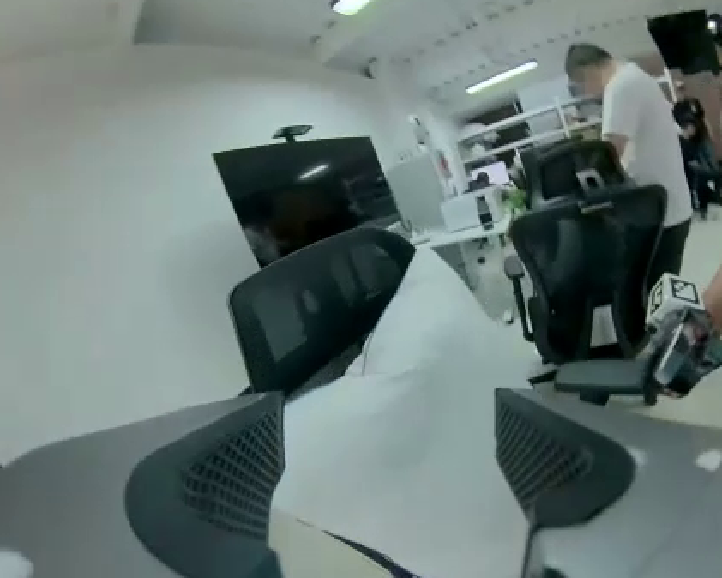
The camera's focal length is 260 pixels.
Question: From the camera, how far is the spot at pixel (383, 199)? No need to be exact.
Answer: Around 1.9 metres

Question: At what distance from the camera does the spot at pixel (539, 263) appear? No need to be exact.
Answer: Around 0.7 metres

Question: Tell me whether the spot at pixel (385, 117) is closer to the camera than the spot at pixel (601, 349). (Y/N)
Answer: N

